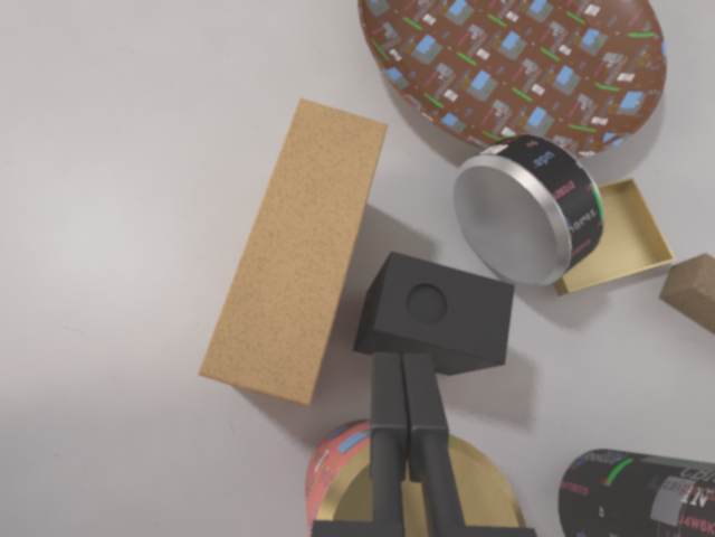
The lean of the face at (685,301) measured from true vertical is 0 deg.
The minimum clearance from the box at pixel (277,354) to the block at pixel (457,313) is 1.7 centimeters.
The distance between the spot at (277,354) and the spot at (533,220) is 14.5 centimeters.
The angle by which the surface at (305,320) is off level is 0 deg.
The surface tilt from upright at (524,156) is 62 deg.
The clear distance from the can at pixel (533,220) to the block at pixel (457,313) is 3.6 centimeters.
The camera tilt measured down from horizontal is 71 deg.
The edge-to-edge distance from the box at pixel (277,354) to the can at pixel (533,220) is 5.1 centimeters.
